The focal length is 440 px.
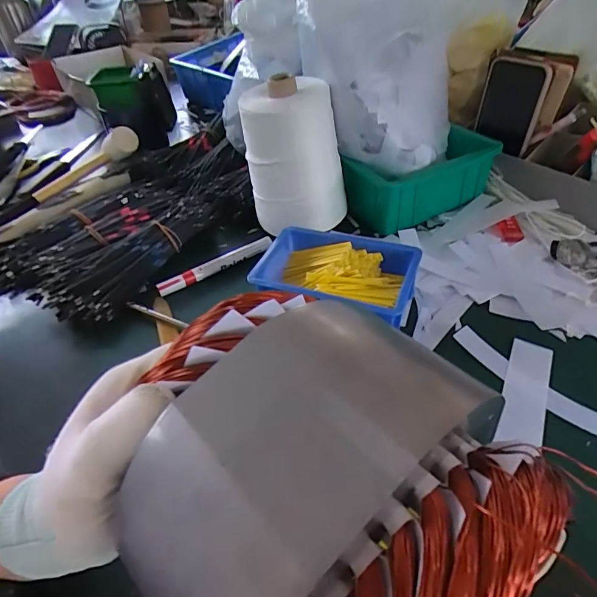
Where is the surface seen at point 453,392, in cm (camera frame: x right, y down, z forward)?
(6.1, 3.7, 17.3)

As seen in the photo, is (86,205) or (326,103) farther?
(86,205)

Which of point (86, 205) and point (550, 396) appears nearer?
point (550, 396)

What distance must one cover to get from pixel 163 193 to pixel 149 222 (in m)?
0.071

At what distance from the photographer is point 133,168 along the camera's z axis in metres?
0.650

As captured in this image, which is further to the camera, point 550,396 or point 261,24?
point 261,24

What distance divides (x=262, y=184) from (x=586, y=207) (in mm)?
368

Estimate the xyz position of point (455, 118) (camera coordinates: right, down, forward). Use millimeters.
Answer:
(232, -266, 645)

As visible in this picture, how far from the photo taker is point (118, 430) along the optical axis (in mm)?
162

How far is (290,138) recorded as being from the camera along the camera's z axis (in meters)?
0.458

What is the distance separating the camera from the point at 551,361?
37.5cm

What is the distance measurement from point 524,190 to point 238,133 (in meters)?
0.411

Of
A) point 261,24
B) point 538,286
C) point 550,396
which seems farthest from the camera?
point 261,24

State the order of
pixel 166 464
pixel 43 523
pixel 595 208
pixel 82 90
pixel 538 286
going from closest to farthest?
pixel 166 464, pixel 43 523, pixel 538 286, pixel 595 208, pixel 82 90

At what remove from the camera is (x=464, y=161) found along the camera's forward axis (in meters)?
0.497

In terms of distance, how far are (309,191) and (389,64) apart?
15.8 centimetres

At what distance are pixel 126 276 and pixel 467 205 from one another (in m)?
0.414

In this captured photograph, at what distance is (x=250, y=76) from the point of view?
58.0 cm

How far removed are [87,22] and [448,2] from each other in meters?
1.129

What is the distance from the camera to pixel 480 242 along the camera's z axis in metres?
0.491

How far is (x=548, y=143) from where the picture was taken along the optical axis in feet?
1.720

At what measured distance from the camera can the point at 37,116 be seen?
898 mm

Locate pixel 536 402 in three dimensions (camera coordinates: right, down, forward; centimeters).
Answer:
(18.9, 8.3, 34.8)
